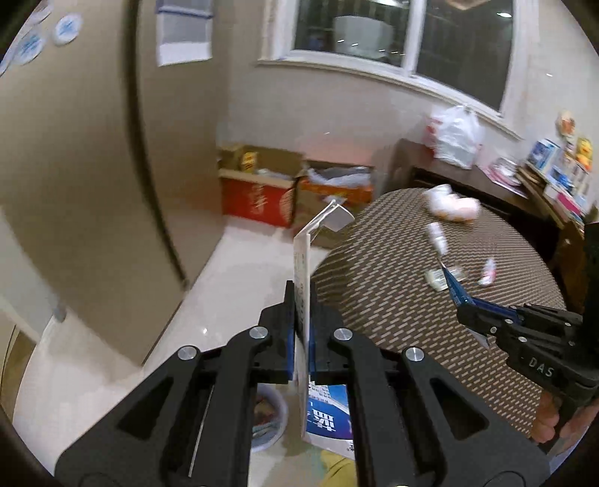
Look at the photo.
Input: Okay, point (151,362) versus the white plastic bag at pixel (454,136): which one's closer to the camera?
Output: Point (151,362).
Input: Based on this photo, what's the distance between point (151,362) and point (323,201)? (in inches)
Output: 42.9 inches.
Input: Estimate the camera's range to point (449,350). (in inches)
Output: 8.0 inches.
Input: What is the depth value of point (326,145)? (in inches)
Output: 49.1 inches.
Input: Taking point (196,355) as the closer one, how much farther is point (298,150)? (in inches)
Output: 48.9 inches.
Input: Could you estimate how far the dark sideboard at pixel (467,180) is from the camera? (in inches)
Output: 31.8 inches.
Input: Tell me the distance between the camera and point (323,201). (in inches)
Output: 44.5 inches.
